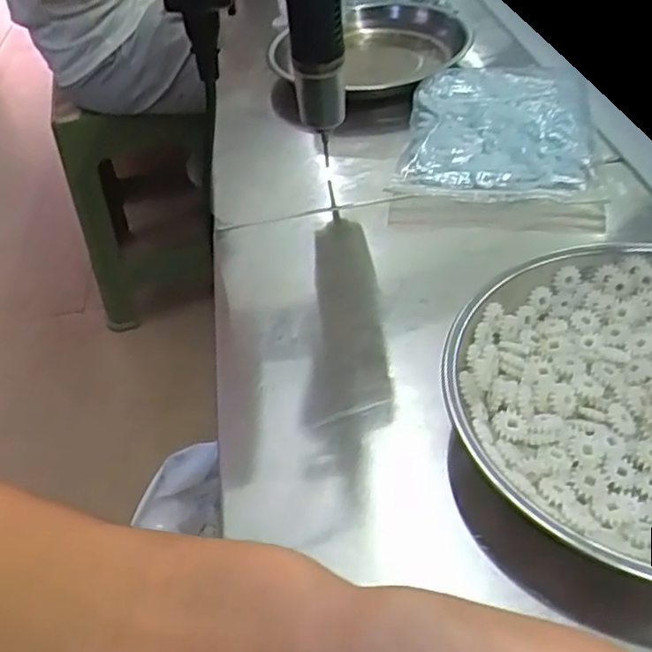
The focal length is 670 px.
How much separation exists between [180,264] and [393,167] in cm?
87.6

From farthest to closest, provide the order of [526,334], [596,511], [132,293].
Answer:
1. [132,293]
2. [526,334]
3. [596,511]

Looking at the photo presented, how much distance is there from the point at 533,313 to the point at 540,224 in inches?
4.78

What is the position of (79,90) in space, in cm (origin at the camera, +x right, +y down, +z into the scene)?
(-41.6, -39.8, 112.5)

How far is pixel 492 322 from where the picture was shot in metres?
0.343

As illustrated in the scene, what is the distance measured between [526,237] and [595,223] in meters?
0.045

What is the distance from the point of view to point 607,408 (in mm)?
313

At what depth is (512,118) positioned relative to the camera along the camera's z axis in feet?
1.654

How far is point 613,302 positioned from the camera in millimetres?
355

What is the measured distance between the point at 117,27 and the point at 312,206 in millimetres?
734

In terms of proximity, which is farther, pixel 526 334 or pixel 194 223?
pixel 194 223

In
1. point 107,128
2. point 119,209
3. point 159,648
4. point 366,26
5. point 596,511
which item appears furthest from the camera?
point 119,209

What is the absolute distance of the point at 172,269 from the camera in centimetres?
132.2

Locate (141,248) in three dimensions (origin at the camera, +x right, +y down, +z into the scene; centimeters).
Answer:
(-38.9, -16.3, 140.6)

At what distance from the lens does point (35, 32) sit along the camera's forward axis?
1.065 meters

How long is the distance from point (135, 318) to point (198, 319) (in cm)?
15.4

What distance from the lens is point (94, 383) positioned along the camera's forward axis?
153.2cm

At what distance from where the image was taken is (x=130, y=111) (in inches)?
43.63

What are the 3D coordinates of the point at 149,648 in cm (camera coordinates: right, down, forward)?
(-4.7, 8.5, 17.6)

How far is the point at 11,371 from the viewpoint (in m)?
1.571

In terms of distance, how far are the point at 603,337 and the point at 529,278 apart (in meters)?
0.049

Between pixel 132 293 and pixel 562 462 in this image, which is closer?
pixel 562 462
